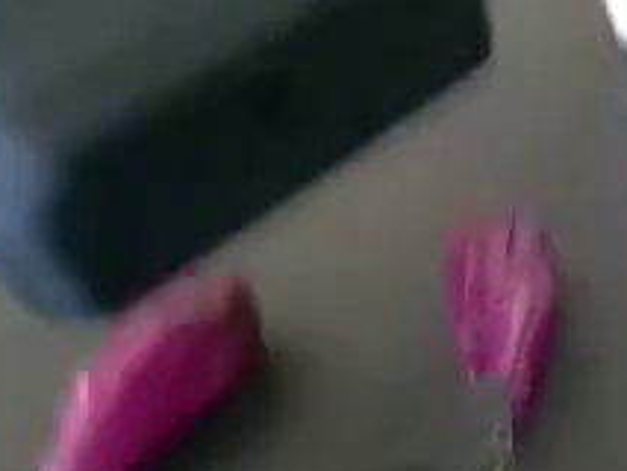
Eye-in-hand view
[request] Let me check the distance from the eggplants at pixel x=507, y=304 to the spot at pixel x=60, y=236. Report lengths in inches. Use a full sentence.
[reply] The distance of the eggplants at pixel x=507, y=304 from the spot at pixel x=60, y=236 is about 4 inches.
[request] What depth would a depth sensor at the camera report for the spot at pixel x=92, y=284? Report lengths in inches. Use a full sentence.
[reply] The spot at pixel x=92, y=284 sits 4 inches from the camera.
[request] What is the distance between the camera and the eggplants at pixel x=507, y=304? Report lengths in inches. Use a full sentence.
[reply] The camera sees the eggplants at pixel x=507, y=304 at a depth of 7 inches.
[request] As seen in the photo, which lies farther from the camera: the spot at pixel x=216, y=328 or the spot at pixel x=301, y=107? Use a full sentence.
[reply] Of the spot at pixel x=216, y=328 and the spot at pixel x=301, y=107, the more distant from the viewpoint is the spot at pixel x=216, y=328.
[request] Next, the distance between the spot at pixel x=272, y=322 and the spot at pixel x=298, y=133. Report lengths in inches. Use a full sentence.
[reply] The straight-line distance between the spot at pixel x=272, y=322 and the spot at pixel x=298, y=133 is 5 inches.
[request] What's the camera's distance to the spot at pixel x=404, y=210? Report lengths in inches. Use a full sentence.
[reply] Seen from the camera, the spot at pixel x=404, y=210 lies at a depth of 9 inches.
